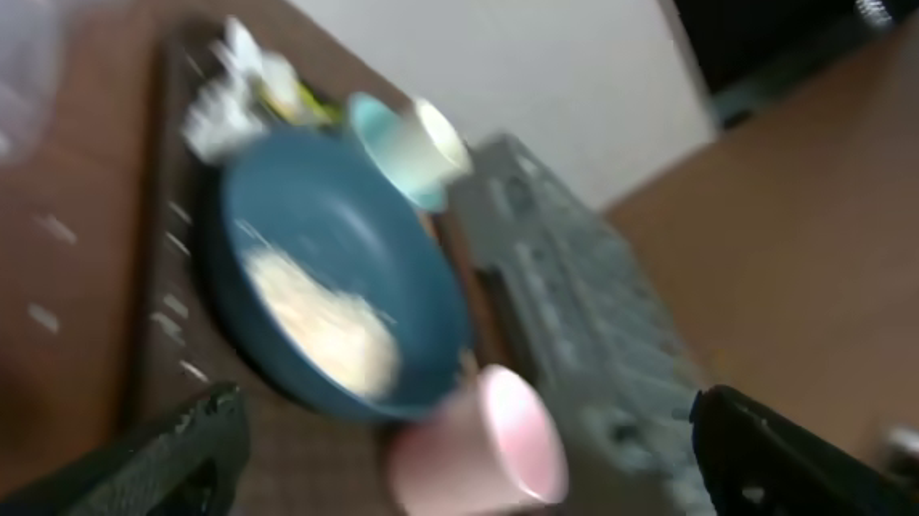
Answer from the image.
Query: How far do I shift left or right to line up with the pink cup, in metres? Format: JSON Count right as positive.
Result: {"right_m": 0.003}
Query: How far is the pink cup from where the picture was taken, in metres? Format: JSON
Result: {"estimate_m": 0.274}
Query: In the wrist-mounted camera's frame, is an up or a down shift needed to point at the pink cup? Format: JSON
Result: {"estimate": "down"}
